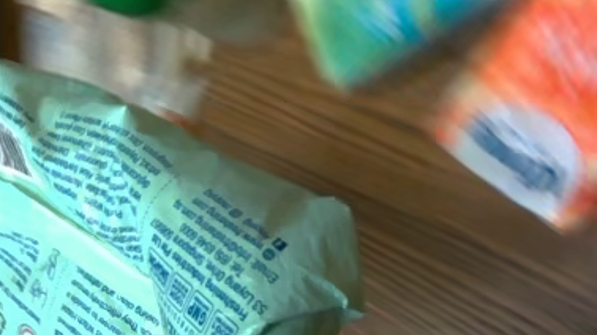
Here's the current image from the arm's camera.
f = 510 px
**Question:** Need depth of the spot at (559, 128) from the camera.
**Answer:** 15.4 cm

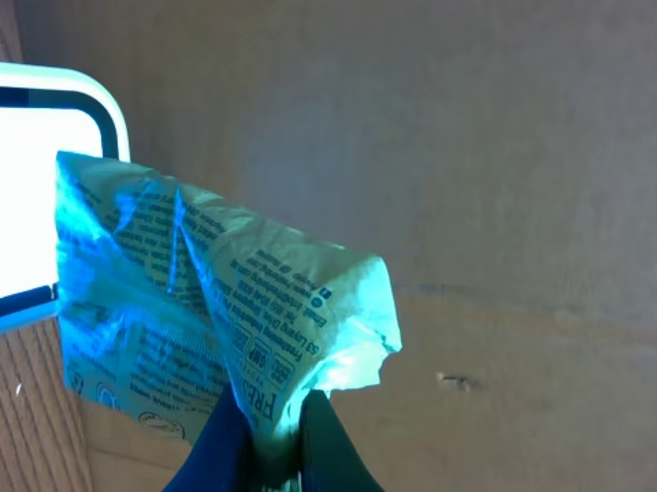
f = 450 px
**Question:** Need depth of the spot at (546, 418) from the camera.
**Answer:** 20.2 cm

